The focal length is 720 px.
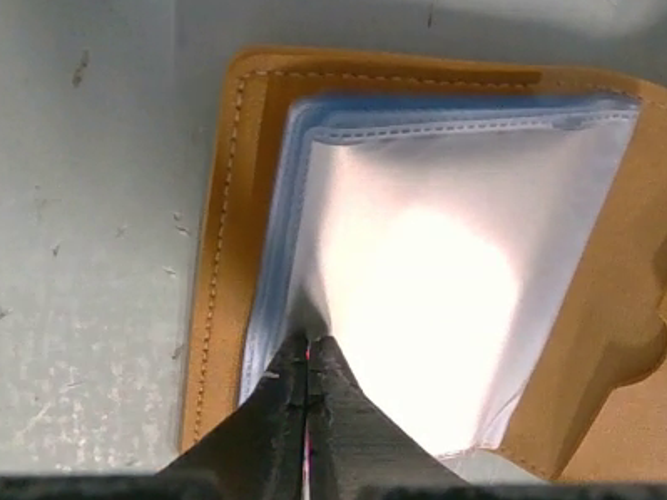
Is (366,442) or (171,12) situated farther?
(171,12)

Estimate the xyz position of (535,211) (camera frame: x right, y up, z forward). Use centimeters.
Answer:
(4.0, 0.8, 14.4)

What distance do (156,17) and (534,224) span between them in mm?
82

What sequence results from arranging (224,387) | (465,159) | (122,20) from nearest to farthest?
(122,20) → (465,159) → (224,387)

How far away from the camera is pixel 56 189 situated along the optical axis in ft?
0.41

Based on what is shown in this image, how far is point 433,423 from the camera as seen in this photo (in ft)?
0.56

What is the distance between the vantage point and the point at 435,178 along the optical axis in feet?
0.44

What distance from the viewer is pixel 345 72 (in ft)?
0.41

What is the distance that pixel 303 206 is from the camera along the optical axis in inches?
5.13

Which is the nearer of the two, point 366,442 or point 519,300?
point 366,442

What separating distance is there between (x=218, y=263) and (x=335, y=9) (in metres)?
0.05

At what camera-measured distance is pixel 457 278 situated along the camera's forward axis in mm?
149

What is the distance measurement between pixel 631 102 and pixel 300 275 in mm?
71

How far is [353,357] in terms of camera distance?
0.503 feet

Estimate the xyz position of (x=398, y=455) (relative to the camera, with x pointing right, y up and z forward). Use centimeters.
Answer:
(0.8, -2.5, 8.6)

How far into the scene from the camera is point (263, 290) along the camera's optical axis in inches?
5.46

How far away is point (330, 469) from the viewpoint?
0.08 metres

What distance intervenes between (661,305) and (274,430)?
9.2cm

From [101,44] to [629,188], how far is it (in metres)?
0.10

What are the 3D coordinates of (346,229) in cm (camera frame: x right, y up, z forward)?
(0.2, 0.4, 13.6)

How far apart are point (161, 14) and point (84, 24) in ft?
0.04

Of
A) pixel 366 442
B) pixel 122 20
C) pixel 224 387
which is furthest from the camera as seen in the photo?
pixel 224 387

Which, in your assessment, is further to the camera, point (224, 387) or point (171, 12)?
point (224, 387)
